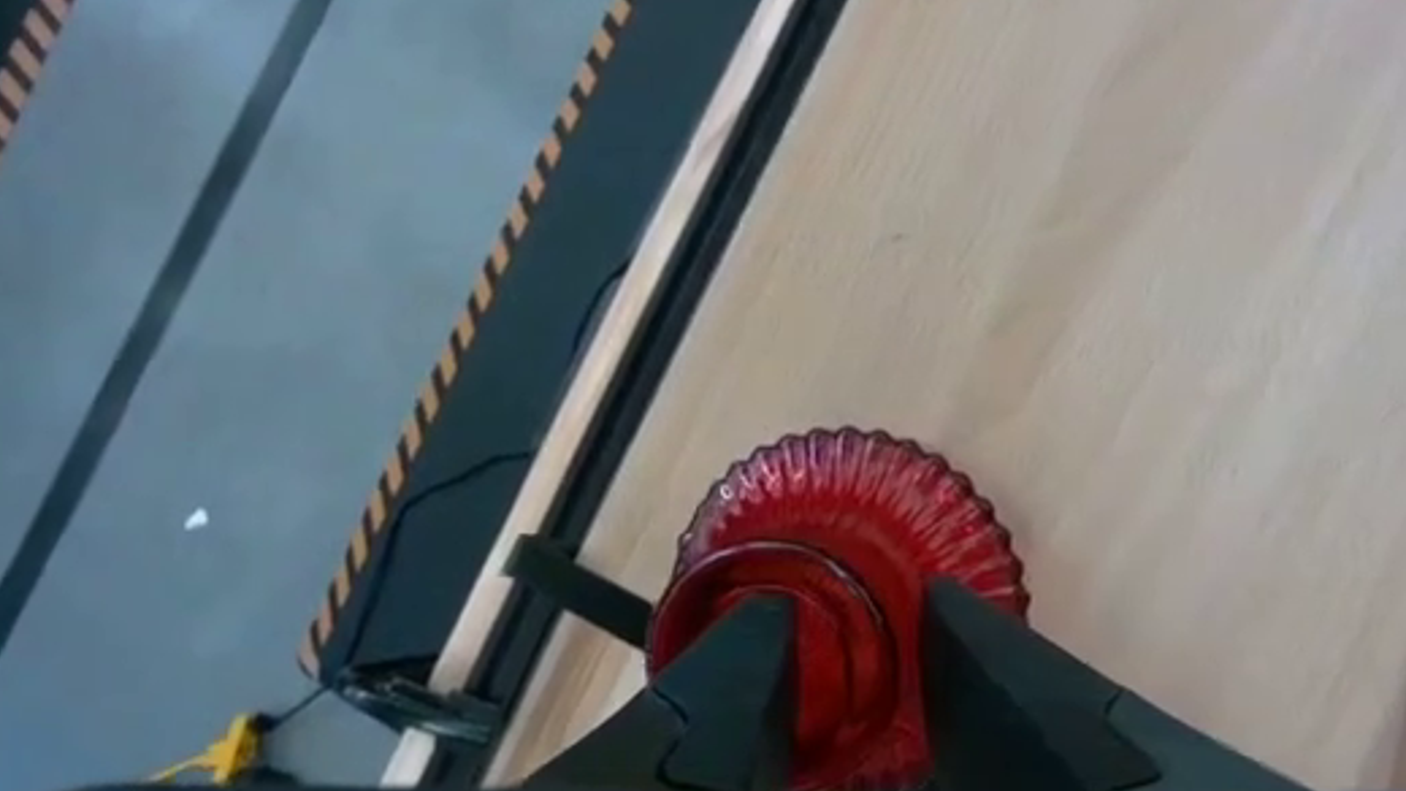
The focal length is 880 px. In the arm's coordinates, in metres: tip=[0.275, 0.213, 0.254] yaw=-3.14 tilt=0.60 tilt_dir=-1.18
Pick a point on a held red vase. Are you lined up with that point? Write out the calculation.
Held red vase: at (849, 556)
Spot straight below the gripper: (869, 618)
Gap right in the picture ≈ -0.003 m
Gap up in the picture ≈ 0.007 m
Picture right, in the arm's axes = (cos(yaw), sin(yaw)) = (cos(-3.14), sin(-3.14)) = (-1.000, -0.002)
Picture up, in the arm's axes = (-sin(yaw), cos(yaw)) = (0.002, -1.000)
Move = gap right * picture right + gap up * picture up = -0.003 * (-1.000, -0.002) + 0.007 * (0.002, -1.000) = (0.003, -0.007) m
Target = tip + move = (0.275, 0.213) + (0.003, -0.007) = (0.278, 0.206) m
Length of the move = sqrt(0.003^2 + (-0.007)^2) = 0.008 m
Lined up (within 0.02 m)? 0.008 < 0.02, so yes
